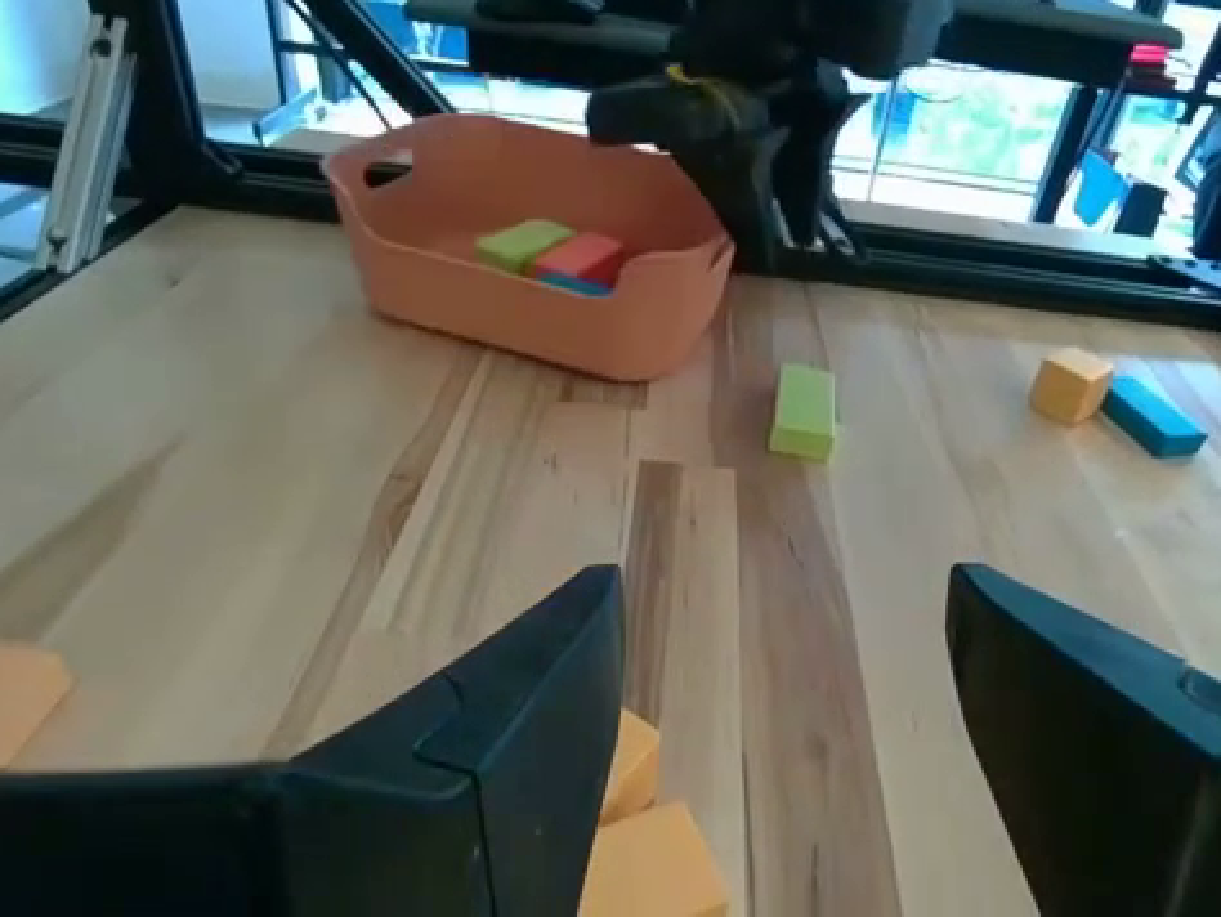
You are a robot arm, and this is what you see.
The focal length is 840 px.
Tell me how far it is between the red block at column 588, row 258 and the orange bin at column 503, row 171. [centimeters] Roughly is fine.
About 9 centimeters.
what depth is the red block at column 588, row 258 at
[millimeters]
About 468 millimeters.
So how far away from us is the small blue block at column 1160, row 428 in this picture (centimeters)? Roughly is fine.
About 44 centimeters.
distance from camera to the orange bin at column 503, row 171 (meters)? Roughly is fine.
About 0.50 meters.
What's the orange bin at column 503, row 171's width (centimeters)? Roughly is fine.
About 20 centimeters.
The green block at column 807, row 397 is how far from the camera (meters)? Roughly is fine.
About 0.42 meters.
